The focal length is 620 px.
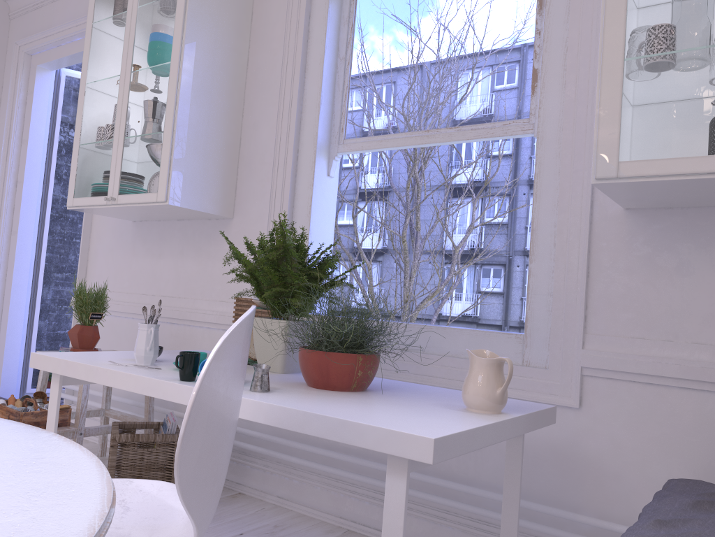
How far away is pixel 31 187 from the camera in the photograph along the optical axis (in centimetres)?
443

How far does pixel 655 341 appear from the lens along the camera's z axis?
6.19 feet

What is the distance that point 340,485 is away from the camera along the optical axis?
250 centimetres

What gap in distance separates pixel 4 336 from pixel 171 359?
280cm

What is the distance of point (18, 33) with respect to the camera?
14.9 feet

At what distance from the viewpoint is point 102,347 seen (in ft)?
11.7

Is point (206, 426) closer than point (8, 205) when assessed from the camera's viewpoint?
Yes

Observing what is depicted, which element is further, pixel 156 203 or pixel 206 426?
pixel 156 203

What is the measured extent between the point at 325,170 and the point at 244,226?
0.48 meters

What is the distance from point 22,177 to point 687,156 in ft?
14.1

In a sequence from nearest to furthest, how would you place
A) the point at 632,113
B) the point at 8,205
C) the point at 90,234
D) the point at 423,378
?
1. the point at 632,113
2. the point at 423,378
3. the point at 90,234
4. the point at 8,205

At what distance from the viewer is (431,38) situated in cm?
264

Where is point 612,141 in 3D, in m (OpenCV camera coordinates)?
(0.67, -0.34, 1.64)

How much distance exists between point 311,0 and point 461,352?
1794mm

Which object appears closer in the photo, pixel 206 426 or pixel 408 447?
pixel 206 426

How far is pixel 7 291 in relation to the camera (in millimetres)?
4364

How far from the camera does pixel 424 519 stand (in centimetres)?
227

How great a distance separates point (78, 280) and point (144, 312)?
1.94 metres

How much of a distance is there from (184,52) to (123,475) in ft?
5.97

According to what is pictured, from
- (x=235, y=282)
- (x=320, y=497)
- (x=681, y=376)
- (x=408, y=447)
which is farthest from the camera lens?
(x=235, y=282)

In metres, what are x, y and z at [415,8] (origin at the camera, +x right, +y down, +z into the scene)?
(0.25, -1.14, 2.71)

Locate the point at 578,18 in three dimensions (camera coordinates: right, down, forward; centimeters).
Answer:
(76, -86, 213)

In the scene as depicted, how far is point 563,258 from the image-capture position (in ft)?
6.82
